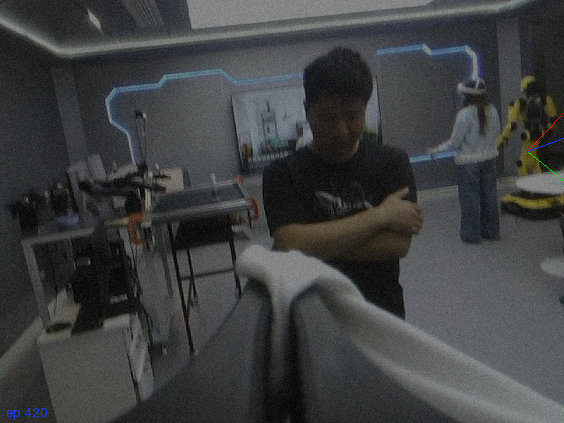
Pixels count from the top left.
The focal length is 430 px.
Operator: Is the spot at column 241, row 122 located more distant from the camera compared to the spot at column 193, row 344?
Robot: Yes
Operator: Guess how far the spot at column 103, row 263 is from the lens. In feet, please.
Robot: Relative to the camera, the spot at column 103, row 263 sits at a depth of 6.8 ft.
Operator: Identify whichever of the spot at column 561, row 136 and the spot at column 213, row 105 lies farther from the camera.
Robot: Of the pair the spot at column 561, row 136 and the spot at column 213, row 105, the one farther out is the spot at column 213, row 105.
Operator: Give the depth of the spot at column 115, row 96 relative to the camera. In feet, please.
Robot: The z-distance from the camera to the spot at column 115, row 96 is 18.3 ft.
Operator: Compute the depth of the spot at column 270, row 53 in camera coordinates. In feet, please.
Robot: From the viewpoint of this photo, the spot at column 270, row 53 is 18.2 ft away.
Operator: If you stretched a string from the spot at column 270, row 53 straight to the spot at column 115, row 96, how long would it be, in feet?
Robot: The distance from the spot at column 270, row 53 to the spot at column 115, row 96 is 6.7 ft.
